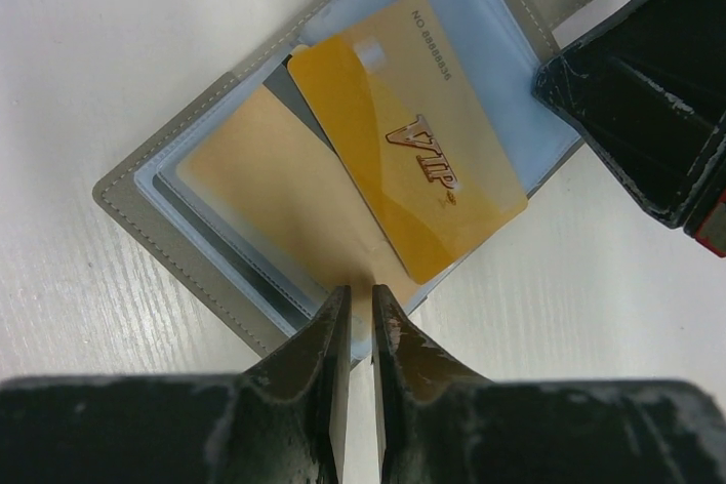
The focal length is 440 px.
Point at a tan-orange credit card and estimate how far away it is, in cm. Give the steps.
Pixel: (379, 78)
Edges: (352, 27), (480, 243)
Size in the image = √((480 - 352)² + (243 - 27)²) = 251 px
True size ≈ 8.5 cm
Depth = focal length · true size / size in the image = 440 · 8.5 / 251 = 14.9 cm
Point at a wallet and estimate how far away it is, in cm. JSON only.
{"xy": [246, 281], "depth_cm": 14.9}
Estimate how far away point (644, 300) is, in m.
0.192
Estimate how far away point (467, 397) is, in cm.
3.2
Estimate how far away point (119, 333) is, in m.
0.145
